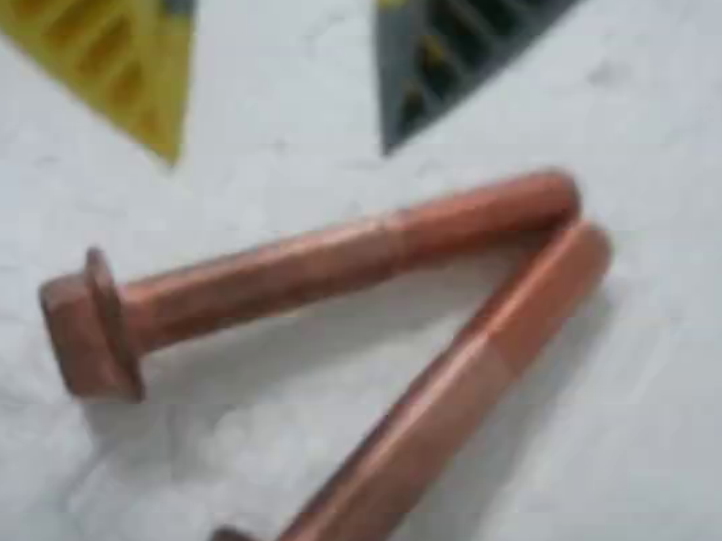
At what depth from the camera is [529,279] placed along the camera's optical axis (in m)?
0.168

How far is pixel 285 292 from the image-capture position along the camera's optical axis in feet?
0.519

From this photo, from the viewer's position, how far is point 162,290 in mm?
154

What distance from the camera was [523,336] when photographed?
16.8 centimetres

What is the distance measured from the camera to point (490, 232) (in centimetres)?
16.5

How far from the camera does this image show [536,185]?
0.540 ft

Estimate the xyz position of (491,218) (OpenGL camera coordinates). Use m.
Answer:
(0.035, 0.014, -0.164)

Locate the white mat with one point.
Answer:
[694, 397]

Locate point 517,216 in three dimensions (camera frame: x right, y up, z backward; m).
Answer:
(0.042, 0.014, -0.165)

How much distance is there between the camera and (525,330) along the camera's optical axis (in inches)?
6.61

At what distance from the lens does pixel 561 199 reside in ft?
0.542
